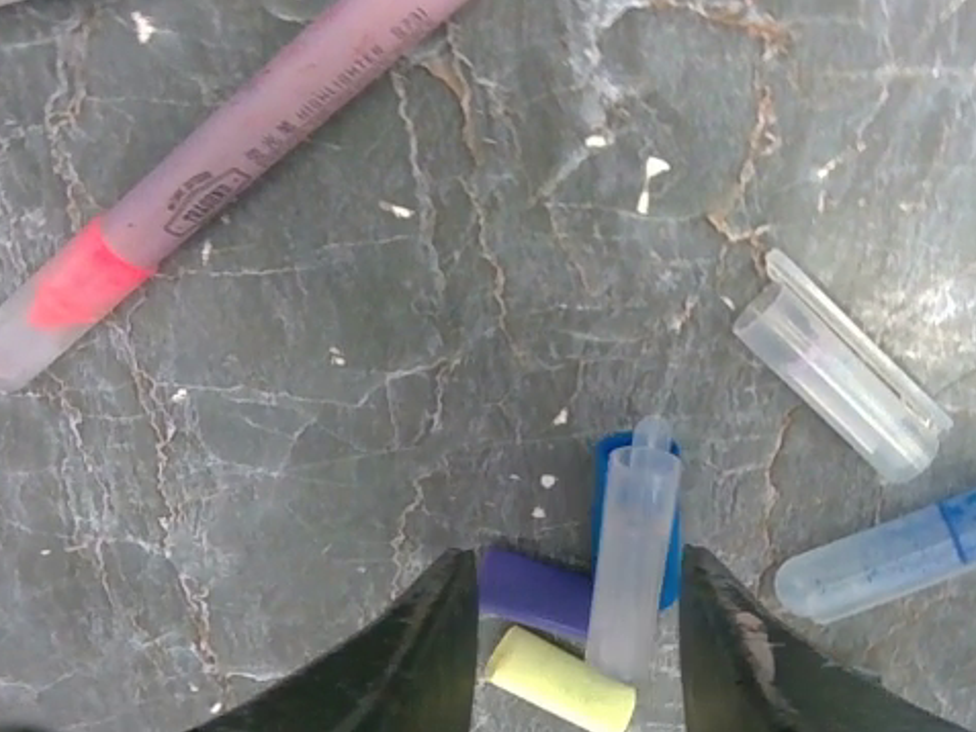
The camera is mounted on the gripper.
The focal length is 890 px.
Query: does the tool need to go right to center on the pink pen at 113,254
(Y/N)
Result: N.
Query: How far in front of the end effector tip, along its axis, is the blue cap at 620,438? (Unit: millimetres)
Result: 26 mm.
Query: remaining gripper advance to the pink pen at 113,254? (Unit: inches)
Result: 1.5 in.
